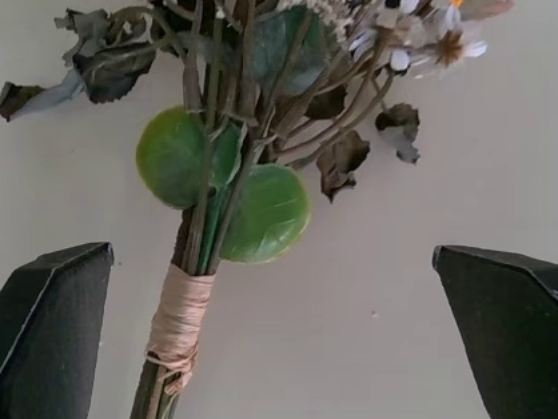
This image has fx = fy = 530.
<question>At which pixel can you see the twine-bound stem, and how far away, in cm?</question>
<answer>column 174, row 322, 15 cm</answer>
